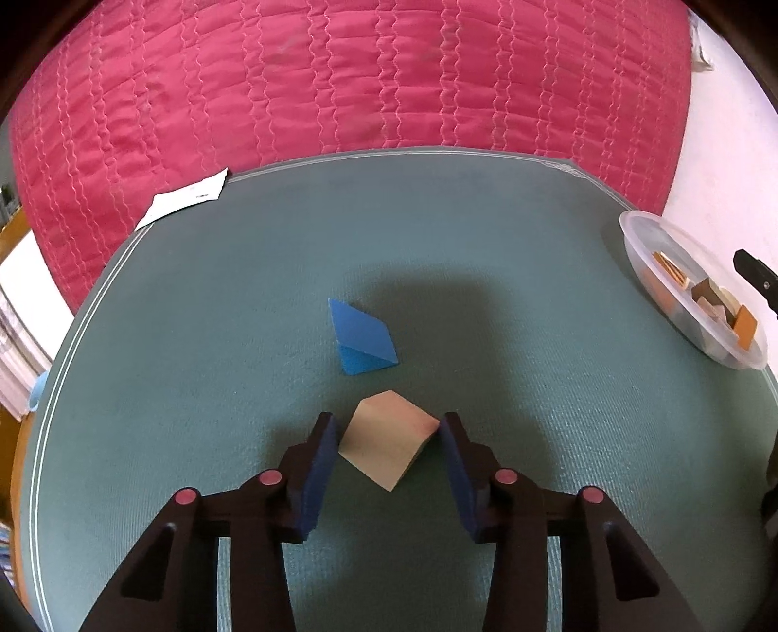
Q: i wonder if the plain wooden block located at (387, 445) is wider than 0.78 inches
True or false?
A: true
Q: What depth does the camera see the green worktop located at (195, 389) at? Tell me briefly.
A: Roughly 5.5 inches from the viewpoint.
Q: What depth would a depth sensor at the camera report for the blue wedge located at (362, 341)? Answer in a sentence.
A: The camera is 5.5 inches from the blue wedge located at (362, 341).
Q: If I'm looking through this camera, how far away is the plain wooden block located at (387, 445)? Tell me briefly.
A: 4.4 inches.
